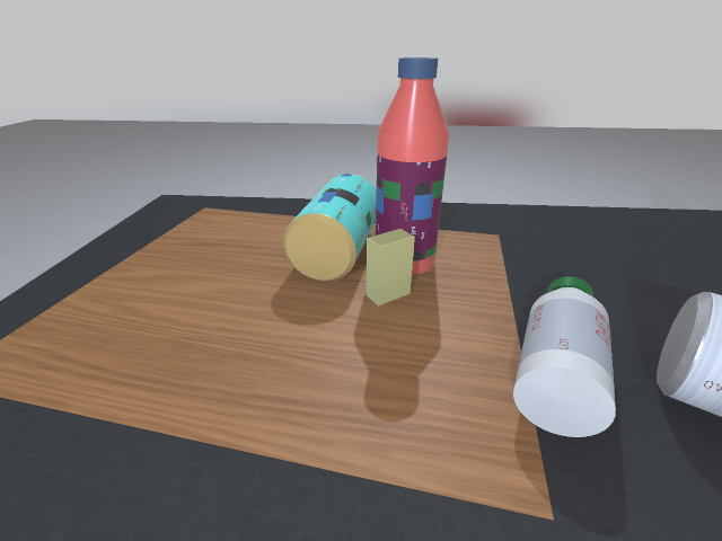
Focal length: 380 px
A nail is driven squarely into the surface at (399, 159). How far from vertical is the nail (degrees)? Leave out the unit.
89
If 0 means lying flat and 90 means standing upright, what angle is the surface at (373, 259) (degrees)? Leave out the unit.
90
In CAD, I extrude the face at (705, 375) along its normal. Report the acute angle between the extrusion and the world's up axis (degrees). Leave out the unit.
81
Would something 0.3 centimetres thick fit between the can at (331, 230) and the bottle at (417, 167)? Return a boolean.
true
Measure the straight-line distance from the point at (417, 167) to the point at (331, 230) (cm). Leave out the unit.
8.6
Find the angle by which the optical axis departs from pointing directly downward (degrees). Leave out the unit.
59
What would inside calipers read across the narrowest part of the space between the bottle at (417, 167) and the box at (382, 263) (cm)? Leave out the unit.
1.8
